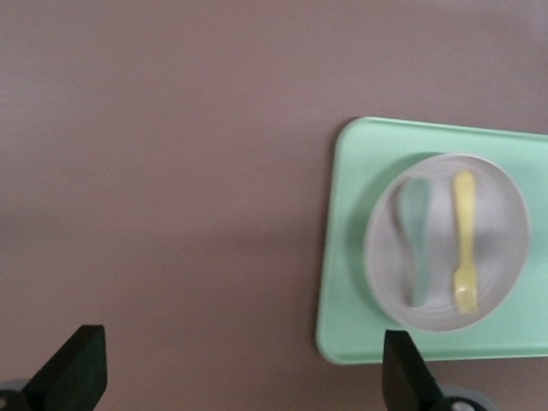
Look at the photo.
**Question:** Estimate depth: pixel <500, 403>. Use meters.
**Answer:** 0.584 m.

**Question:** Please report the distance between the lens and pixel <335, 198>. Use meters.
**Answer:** 0.487 m.

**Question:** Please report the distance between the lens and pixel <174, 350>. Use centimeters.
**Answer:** 48.0 cm.

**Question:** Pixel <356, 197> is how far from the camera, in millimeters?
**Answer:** 492 mm.

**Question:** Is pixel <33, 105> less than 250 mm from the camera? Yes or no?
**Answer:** No.

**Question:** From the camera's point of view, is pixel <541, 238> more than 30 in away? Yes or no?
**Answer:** No.

